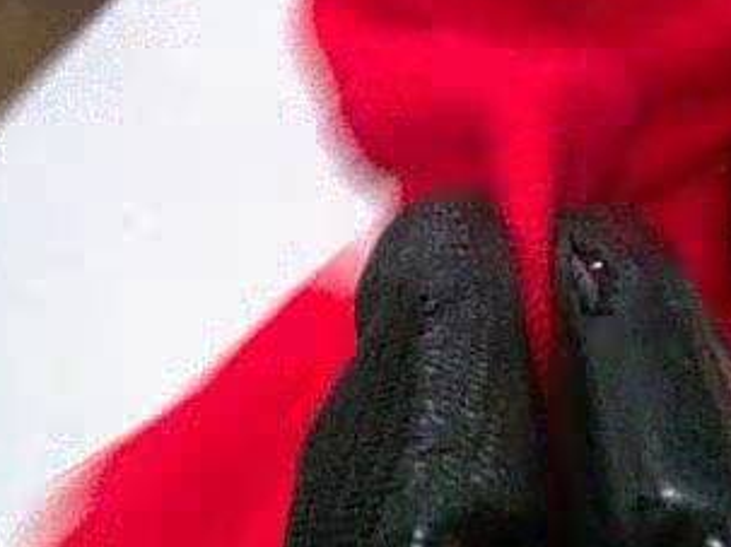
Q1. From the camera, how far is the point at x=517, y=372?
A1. 6.6cm

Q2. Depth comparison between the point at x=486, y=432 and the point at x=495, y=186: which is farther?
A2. The point at x=495, y=186

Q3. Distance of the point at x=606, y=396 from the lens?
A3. 6.3cm

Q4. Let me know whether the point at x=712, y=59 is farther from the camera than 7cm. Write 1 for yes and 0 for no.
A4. 1

